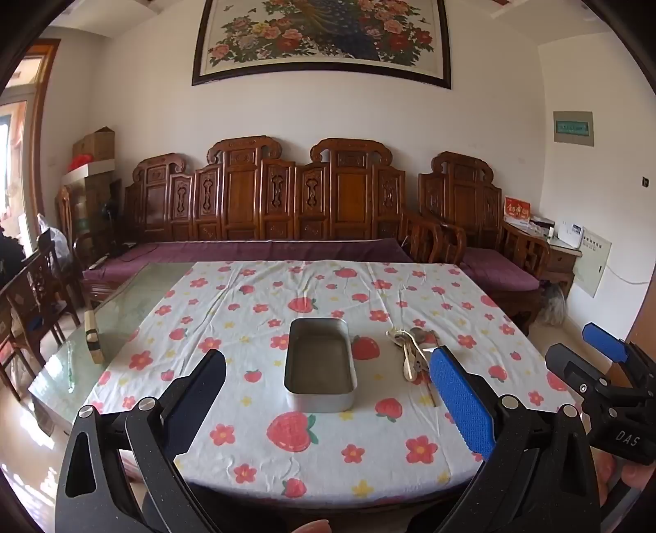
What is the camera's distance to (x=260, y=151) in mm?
1409

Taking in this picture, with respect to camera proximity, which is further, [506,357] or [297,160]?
[297,160]

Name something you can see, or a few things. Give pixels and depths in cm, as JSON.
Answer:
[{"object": "empty metal tin", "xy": [320, 364], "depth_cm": 49.1}]

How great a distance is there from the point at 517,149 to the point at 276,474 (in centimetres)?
230.6

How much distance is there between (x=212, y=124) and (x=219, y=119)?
60mm

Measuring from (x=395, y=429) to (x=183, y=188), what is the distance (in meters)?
1.80

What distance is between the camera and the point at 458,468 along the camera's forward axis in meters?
0.27

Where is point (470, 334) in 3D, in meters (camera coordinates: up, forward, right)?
(-0.144, 0.571, 0.372)

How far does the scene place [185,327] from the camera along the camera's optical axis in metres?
0.57

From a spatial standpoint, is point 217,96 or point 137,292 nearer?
point 137,292

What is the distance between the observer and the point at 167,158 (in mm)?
1381

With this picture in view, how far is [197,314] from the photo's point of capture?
2.039 feet

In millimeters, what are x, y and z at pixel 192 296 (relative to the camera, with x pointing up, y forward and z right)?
(-54, 699, -417)

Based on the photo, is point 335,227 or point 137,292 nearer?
point 137,292

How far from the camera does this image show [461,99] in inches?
49.06

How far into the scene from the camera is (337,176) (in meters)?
1.47

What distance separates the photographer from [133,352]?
18.04 inches

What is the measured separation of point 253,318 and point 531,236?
160.9cm
